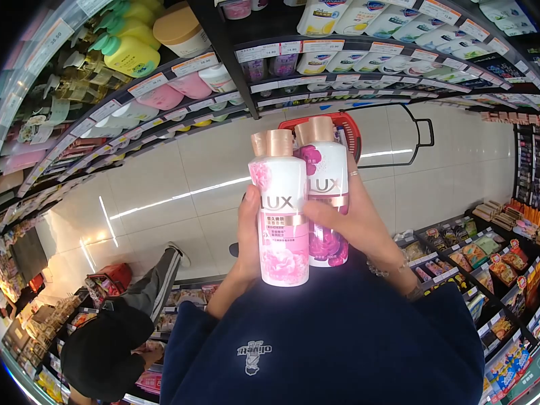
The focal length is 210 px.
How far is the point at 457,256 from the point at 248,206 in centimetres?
172.6

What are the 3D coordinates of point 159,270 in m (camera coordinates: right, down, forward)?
(-0.777, 0.460, 1.241)

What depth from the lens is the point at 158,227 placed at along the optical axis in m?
1.586

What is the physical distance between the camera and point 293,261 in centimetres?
21.9

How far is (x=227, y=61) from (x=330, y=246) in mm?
393

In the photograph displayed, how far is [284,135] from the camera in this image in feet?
0.662

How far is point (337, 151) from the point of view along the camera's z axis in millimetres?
211

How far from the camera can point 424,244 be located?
141.5 centimetres

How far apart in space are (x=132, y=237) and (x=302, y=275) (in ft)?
6.338

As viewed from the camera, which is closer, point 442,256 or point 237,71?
point 237,71

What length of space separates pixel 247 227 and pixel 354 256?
0.184 metres

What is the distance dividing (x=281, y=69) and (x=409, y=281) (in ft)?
2.120

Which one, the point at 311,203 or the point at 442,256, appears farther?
the point at 442,256

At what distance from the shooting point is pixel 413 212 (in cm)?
153.3

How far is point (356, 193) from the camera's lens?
8.68 inches

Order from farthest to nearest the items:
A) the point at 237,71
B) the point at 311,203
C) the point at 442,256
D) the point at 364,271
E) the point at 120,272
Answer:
the point at 120,272 → the point at 442,256 → the point at 237,71 → the point at 364,271 → the point at 311,203

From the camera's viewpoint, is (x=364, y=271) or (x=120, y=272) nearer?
(x=364, y=271)

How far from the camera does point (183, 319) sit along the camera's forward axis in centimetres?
28.3

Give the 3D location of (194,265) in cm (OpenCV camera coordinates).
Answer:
(-64.8, 51.9, 162.0)

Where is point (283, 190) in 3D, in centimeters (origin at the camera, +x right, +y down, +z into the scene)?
(1.3, -1.2, 20.5)

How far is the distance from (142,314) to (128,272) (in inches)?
47.31

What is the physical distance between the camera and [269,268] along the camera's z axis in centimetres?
22.9

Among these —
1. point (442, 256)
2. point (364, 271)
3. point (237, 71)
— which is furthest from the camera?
point (442, 256)
